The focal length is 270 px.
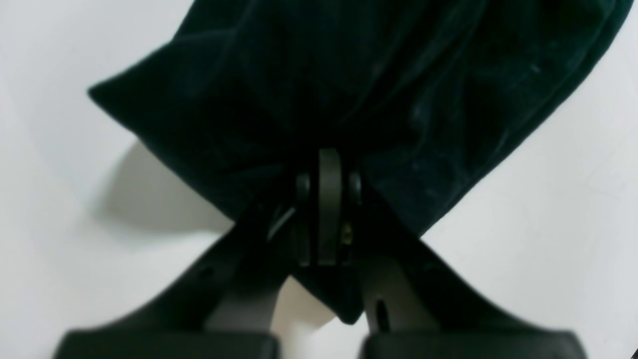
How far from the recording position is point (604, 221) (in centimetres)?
13.0

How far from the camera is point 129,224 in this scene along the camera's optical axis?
0.386 feet

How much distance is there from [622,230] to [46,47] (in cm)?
27.1

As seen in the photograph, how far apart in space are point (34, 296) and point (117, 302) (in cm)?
3.7

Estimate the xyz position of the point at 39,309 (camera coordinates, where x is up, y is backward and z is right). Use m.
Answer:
(-0.058, -0.121, -0.131)

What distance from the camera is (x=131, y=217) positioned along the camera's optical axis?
11.7 centimetres

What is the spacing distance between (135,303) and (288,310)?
7.0cm

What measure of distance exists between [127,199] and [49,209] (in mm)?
34

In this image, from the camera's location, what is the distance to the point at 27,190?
113 mm

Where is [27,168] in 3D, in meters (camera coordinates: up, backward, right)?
(0.006, -0.112, -0.126)

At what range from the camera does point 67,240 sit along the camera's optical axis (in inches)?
4.62

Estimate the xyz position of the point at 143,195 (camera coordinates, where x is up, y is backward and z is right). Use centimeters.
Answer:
(-0.6, -11.6, -7.8)

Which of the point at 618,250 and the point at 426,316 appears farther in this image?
the point at 618,250

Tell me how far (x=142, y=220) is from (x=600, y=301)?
0.225 meters

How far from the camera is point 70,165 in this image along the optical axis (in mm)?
113

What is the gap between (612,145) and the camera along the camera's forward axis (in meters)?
0.128

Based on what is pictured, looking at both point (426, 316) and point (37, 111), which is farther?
point (37, 111)

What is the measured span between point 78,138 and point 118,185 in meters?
0.025

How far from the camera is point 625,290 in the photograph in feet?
0.437

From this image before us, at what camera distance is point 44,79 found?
108 mm
